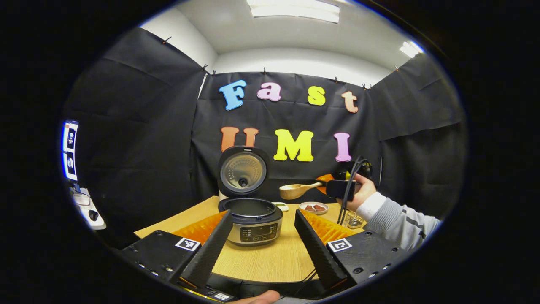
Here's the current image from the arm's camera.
Q: what depth is the spot at pixel 186,149 at
Use a full sentence.
A: The spot at pixel 186,149 is at a depth of 1029 millimeters.
Q: does the camera sit more than 660 millimeters from the spot at pixel 301,60
A: Yep
Q: How much extra depth does the spot at pixel 241,118 have over the spot at pixel 231,234? Use a full sentence.
A: The extra depth of the spot at pixel 241,118 over the spot at pixel 231,234 is 818 millimeters.
Q: Camera distance of the spot at pixel 317,126? Use a full sentence.
A: The spot at pixel 317,126 appears at a camera distance of 1159 millimeters.
Q: Depth check: is the spot at pixel 326,214 in front of the rice cooker seen at 252,219 from the camera's point of view?
A: Nope
